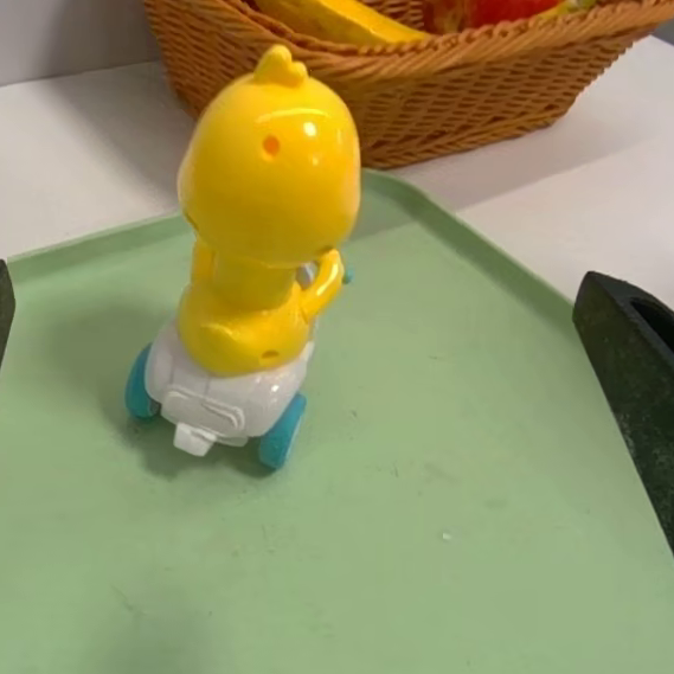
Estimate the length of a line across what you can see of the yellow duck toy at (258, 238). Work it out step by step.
Real span ≈ 11.6 cm
Edge pixels: (206, 452), (301, 63)
Apparent span = √((301 − 206)² + (452 − 63)²) = 400 px
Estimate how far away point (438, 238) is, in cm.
36.3
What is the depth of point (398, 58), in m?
0.311
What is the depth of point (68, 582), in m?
0.213
